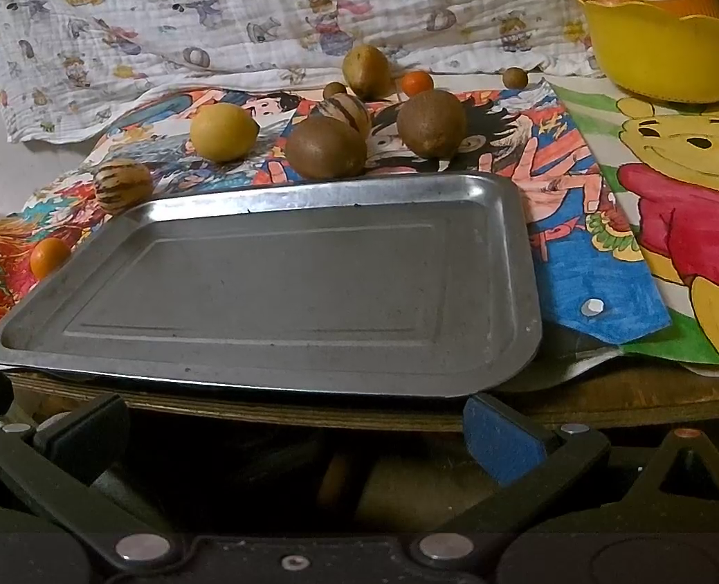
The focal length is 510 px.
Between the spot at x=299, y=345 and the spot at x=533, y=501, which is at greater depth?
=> The spot at x=299, y=345
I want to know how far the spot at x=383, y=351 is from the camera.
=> Approx. 232 mm
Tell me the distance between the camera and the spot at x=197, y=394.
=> Approx. 223 mm
